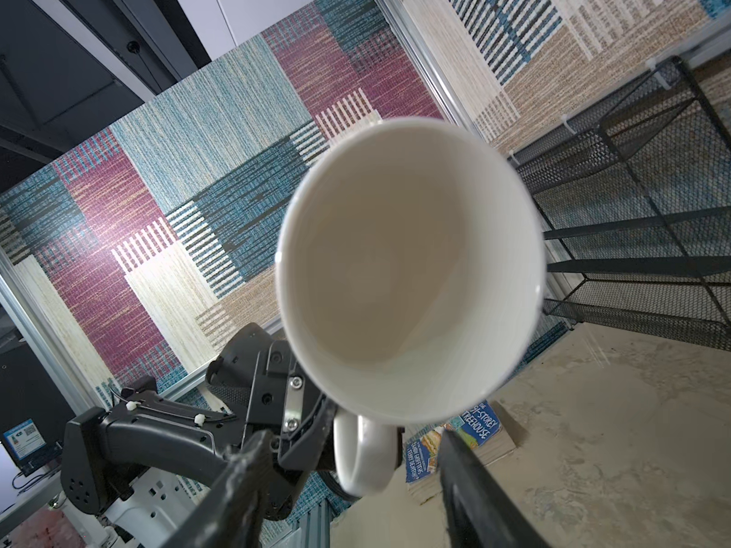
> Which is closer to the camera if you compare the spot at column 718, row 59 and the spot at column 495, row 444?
The spot at column 718, row 59
